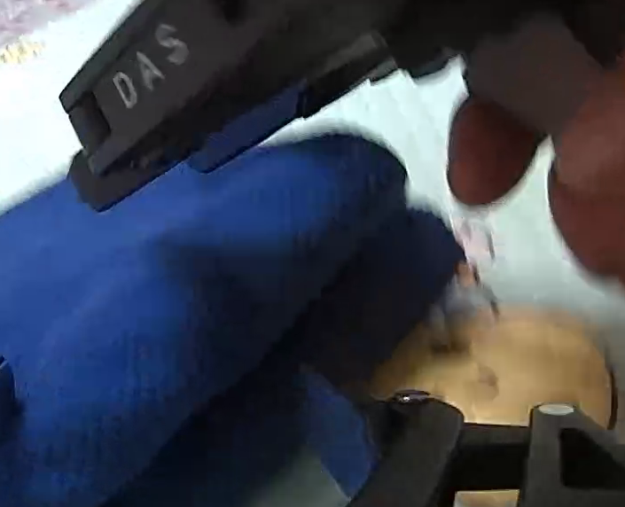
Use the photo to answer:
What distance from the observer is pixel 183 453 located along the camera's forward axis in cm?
16.0

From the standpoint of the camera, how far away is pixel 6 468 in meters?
0.123

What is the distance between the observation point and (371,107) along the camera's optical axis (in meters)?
0.372

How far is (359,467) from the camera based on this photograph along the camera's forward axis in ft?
0.354

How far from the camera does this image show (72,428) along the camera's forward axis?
0.131m

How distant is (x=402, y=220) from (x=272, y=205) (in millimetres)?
50

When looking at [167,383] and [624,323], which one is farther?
[624,323]

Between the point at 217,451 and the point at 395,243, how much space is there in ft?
0.290

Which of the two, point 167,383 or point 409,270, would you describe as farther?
point 409,270

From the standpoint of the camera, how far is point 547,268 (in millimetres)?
229

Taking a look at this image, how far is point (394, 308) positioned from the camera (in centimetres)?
20.5

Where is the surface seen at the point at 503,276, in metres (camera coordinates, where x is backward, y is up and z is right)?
(-0.232, -0.009, 0.070)

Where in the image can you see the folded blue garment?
[130, 317]

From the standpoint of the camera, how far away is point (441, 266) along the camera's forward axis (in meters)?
0.217

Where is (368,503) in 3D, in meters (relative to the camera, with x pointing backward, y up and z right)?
(-0.077, -0.030, 0.008)

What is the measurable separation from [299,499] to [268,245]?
69 mm

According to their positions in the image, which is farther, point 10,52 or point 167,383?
point 10,52

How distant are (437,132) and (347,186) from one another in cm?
15.2
